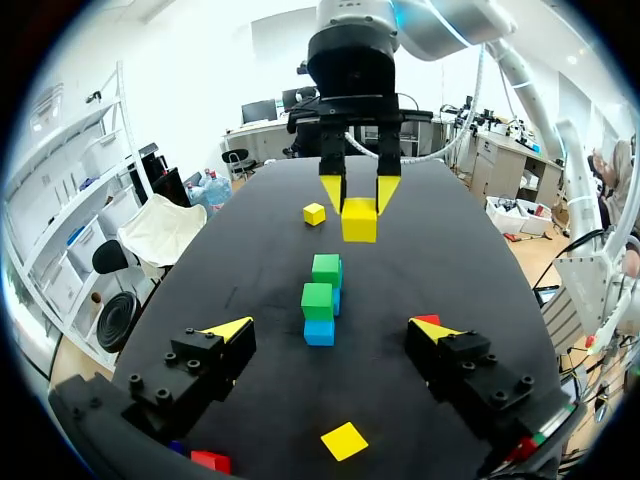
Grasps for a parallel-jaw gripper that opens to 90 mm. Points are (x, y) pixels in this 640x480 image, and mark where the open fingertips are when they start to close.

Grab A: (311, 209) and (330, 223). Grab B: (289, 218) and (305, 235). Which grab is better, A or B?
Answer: A

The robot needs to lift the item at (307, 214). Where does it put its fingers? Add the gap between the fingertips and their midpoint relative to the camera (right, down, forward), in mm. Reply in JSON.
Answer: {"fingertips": [[296, 223], [333, 213]], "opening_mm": 77, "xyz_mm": [-29, -52, 417]}

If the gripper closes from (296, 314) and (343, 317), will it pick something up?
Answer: Yes

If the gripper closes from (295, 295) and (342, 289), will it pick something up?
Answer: No

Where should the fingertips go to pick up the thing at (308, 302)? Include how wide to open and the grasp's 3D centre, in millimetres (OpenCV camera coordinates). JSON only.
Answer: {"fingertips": [[296, 316], [343, 316]], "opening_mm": 54, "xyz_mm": [-11, 81, 228]}

